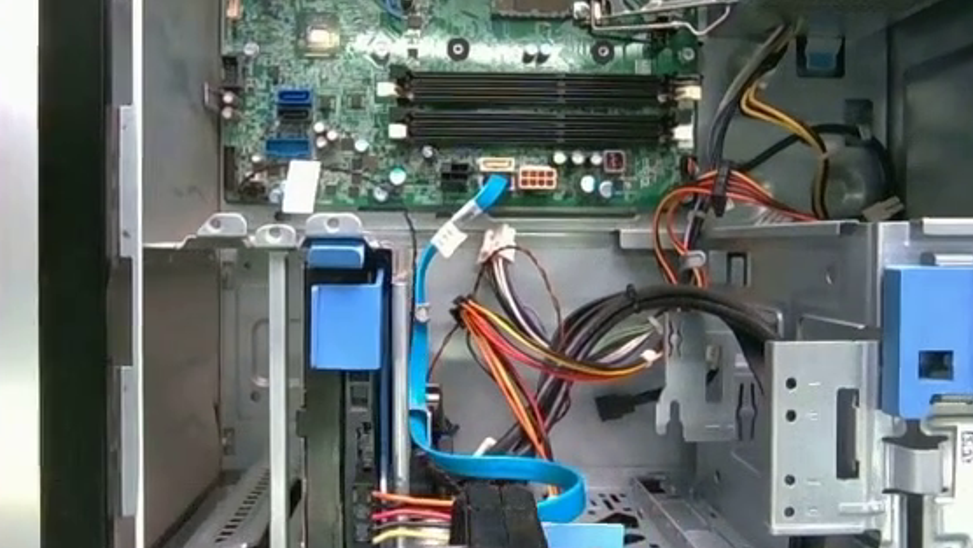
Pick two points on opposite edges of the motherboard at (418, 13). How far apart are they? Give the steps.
Physical size ≈ 23.3 cm
Endpoints: (222, 11), (681, 18)
Apparent size = √((681 - 222)² + (18 - 11)²) = 459 px
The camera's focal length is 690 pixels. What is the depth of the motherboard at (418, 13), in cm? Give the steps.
Depth = focal length · physical size / apparent size = 690 · 23.3 / 459 = 35.0 cm
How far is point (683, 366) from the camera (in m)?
0.318
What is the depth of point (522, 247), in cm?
36.6
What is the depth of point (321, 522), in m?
0.219
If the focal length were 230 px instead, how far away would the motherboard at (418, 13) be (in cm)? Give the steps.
Depth = focal length · physical size / apparent size = 230 · 23.3 / 459 = 11.7 cm
